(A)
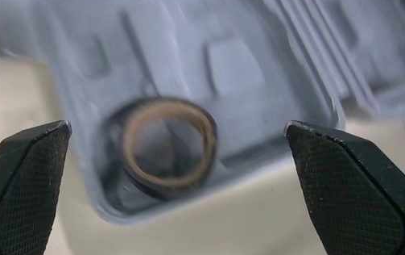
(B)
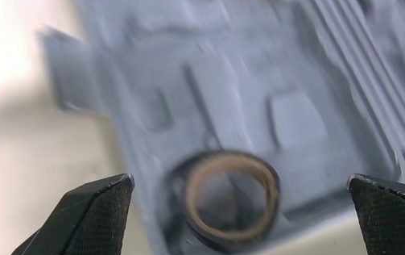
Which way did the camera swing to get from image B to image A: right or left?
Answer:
right
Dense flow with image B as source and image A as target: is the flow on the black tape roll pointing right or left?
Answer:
left
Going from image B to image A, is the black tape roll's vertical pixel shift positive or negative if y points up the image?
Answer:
positive
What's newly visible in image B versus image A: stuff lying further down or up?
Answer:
up
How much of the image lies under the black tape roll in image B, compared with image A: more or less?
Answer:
less
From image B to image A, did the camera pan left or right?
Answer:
right
